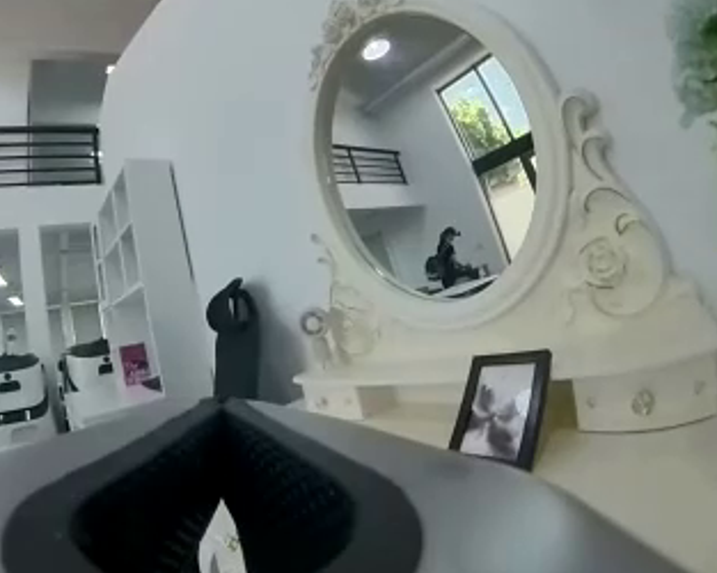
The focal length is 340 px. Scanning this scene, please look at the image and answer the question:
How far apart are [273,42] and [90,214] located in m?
3.261

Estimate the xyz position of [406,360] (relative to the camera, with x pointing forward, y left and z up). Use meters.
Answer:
(0.764, -0.102, -0.154)

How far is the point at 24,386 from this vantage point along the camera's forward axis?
1690mm

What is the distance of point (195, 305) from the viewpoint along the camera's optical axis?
4.869 ft

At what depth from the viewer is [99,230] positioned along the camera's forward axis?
1747 millimetres

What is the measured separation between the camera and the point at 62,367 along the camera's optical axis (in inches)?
87.42

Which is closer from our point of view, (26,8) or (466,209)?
(466,209)

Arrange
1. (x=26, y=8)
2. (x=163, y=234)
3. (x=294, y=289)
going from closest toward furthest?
(x=294, y=289)
(x=163, y=234)
(x=26, y=8)

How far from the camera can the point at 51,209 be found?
8.311 feet

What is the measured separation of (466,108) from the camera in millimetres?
612

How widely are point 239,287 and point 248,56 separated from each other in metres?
0.775

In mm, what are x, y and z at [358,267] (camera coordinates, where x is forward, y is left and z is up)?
(789, -1, 43)

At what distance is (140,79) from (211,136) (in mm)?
1285

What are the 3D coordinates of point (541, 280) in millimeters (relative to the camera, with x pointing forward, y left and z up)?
(560, -286, 3)

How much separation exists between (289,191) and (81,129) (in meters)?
3.973

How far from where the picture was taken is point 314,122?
78.7cm

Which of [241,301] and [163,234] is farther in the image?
[163,234]

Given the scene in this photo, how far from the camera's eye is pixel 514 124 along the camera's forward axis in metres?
0.560

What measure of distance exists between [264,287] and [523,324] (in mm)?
762

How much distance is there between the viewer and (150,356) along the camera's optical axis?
1.858 m

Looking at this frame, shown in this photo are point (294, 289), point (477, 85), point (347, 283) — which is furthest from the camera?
point (294, 289)

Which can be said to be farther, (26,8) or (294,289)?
(26,8)

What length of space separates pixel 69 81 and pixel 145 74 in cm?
338.8
